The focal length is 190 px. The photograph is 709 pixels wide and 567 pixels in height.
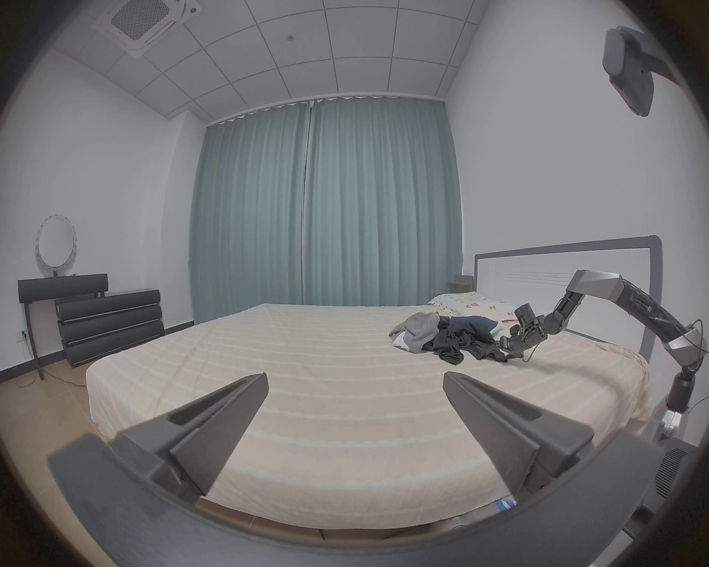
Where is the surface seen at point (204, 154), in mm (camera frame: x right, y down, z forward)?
(-2091, -1802, 1927)

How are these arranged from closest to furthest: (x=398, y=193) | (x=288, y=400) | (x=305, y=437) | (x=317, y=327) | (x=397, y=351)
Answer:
(x=305, y=437)
(x=288, y=400)
(x=397, y=351)
(x=317, y=327)
(x=398, y=193)

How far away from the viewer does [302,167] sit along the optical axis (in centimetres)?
187.8

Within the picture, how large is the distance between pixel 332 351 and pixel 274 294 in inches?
58.69

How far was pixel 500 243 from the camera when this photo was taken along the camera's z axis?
1237mm

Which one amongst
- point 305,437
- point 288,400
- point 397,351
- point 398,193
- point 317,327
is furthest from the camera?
point 398,193

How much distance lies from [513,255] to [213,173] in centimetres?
330.2

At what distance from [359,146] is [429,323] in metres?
2.020

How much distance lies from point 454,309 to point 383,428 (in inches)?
42.27

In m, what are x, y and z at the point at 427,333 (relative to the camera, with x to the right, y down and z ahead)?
(0.285, 0.194, 0.694)

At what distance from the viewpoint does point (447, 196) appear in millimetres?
1842

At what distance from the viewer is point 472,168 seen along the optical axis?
1509 mm

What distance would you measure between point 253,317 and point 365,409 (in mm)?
1049

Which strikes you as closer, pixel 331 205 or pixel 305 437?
pixel 305 437

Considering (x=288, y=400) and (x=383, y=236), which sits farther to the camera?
(x=383, y=236)

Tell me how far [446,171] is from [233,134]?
108.55 inches

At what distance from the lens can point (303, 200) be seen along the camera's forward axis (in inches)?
74.92

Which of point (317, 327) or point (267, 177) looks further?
point (267, 177)

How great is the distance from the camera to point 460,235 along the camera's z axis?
187.0 cm

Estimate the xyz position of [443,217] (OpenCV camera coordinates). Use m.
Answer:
(0.967, -0.699, 1.871)

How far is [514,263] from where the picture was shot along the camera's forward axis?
1.067 m

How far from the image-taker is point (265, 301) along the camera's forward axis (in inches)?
78.24

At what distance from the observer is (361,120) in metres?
1.811
